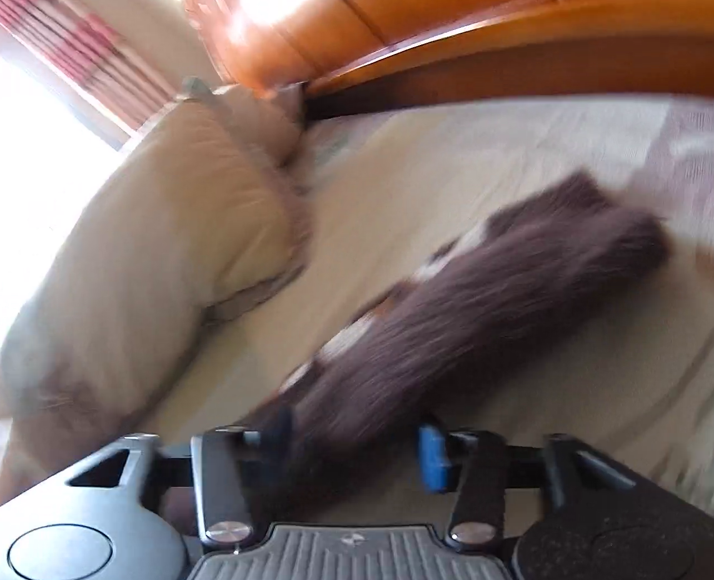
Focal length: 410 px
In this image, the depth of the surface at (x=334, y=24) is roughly 471 mm.
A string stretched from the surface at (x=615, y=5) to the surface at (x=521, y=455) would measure 237 mm.
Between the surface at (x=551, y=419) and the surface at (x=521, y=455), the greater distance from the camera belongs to the surface at (x=551, y=419).
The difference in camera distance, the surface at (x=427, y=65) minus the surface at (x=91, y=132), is -1486 mm.
